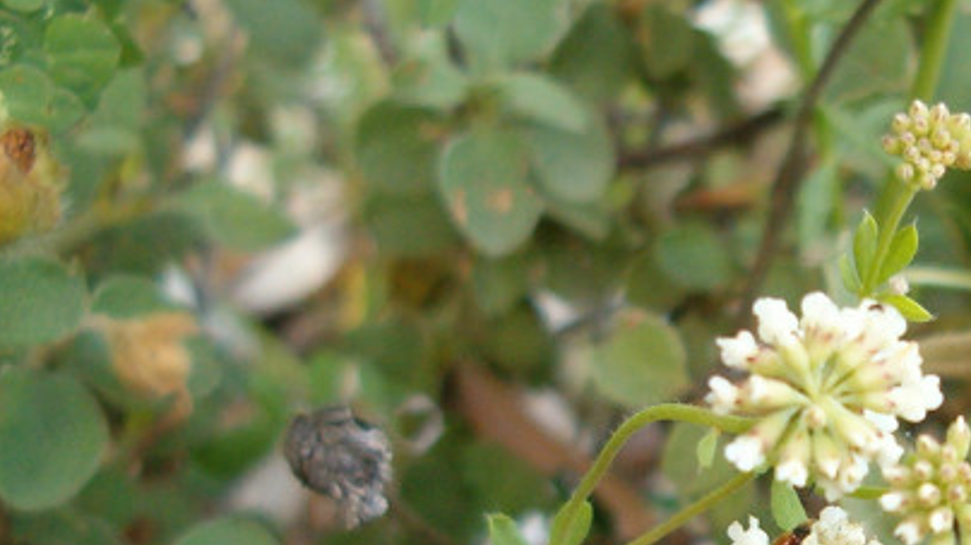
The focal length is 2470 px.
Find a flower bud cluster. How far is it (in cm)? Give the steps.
Position in the image: (823, 392)
Edges: (712, 409), (936, 378)
Span in the image = sqrt((936 - 712)^2 + (409 - 378)^2) = 226 px
Real span: about 1.2 cm
Distance = focal length * real span / span in the image = 2470 * 1.2 / 226 = 13.1 cm
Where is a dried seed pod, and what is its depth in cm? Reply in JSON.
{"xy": [342, 459], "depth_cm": 16.1}
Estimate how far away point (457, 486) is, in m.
0.209
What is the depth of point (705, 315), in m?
0.208
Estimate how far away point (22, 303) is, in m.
0.168
